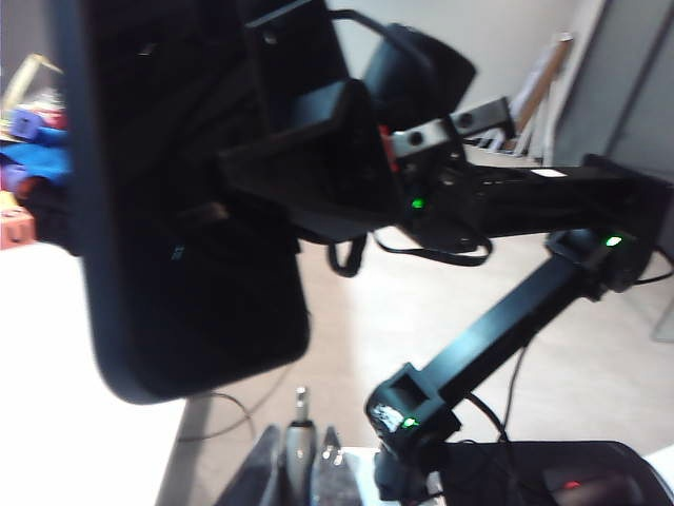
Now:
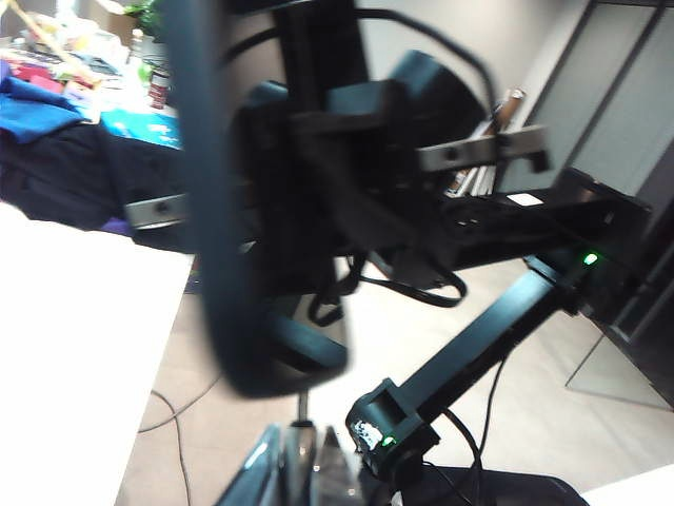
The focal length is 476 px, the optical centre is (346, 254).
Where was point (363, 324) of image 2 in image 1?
[424, 303]
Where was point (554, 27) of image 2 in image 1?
out of view
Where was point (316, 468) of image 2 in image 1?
on the gripper
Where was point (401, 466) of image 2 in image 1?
[422, 450]
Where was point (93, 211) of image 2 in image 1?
hidden
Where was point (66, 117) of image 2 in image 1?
hidden
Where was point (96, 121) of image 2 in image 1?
hidden
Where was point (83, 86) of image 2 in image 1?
hidden
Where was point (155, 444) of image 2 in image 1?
[232, 445]
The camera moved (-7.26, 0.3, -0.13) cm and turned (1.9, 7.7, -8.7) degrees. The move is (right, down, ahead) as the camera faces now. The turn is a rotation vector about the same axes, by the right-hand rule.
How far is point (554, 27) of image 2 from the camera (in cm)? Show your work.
Match in image 1: out of view, so can't triangulate
Depth ≈ 477.0 cm
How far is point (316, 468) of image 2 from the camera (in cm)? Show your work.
Match in image 1: it moves with the camera, so can't triangulate
Depth ≈ 8.2 cm
